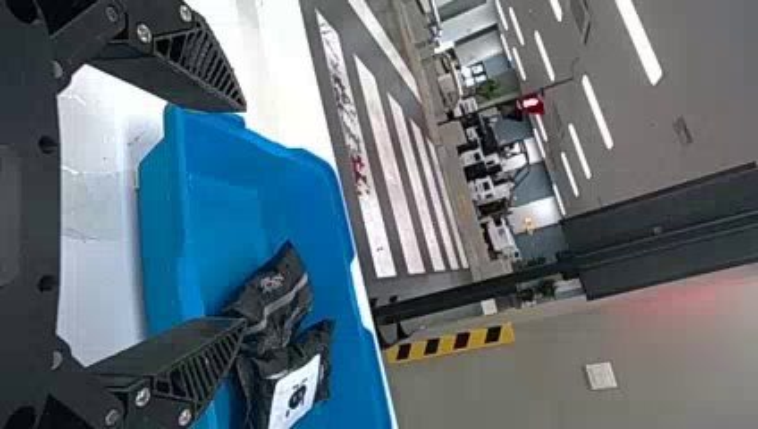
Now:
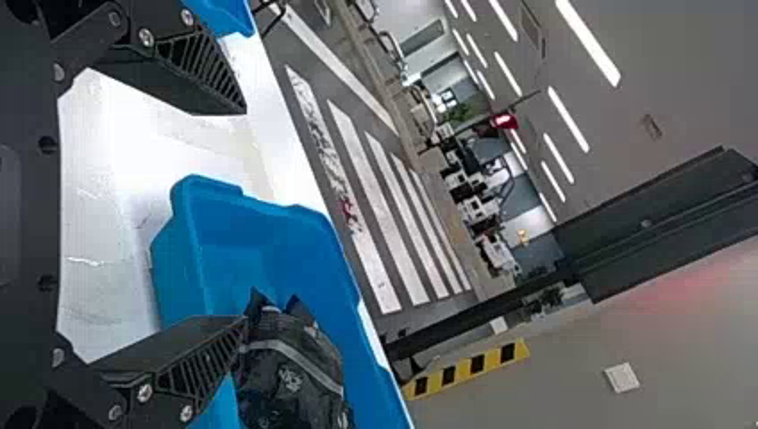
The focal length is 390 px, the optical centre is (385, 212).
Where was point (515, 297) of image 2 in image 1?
[510, 282]
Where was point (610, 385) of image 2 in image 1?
[588, 381]
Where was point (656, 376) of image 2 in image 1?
[635, 379]
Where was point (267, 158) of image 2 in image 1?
[280, 97]
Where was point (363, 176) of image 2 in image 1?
[379, 138]
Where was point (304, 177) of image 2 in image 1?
[316, 125]
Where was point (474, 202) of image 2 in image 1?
[486, 183]
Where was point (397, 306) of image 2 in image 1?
[393, 272]
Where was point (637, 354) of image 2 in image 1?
[621, 356]
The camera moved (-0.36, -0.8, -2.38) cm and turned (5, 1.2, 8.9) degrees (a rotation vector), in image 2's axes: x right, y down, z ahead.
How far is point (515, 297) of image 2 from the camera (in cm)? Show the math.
In image 1: (510, 282)
Lens distortion: small
With the camera's turn undone = (510, 282) rotated by (-5, -1.2, -8.9) degrees = (515, 297)
Shift in x = 515 - 515 = 0 px, too small to triangulate
Estimated depth: about 155.6 cm
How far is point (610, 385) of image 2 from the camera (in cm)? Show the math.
In image 1: (588, 381)
Lens distortion: small
With the camera's turn undone = (588, 381) rotated by (-5, -1.2, -8.9) degrees = (612, 386)
Shift in x = 612 - 610 = 2 px, too small to triangulate
Estimated depth: about 202.3 cm
